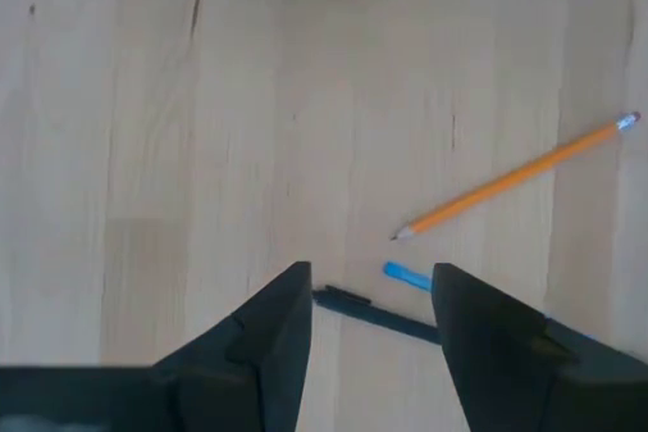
(1) From the camera's angle, does the orange pencil at pixel (516, 176) head right if it's pushed away from the dark pen at pixel (373, 314)? Return JSON.
Solution: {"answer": "yes"}
(2) From the camera's view, does putting your hand on the left side of the dark pen at pixel (373, 314) and pushing move the dark pen at pixel (373, 314) toward the orange pencil at pixel (516, 176)? Return JSON.
Solution: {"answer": "yes"}
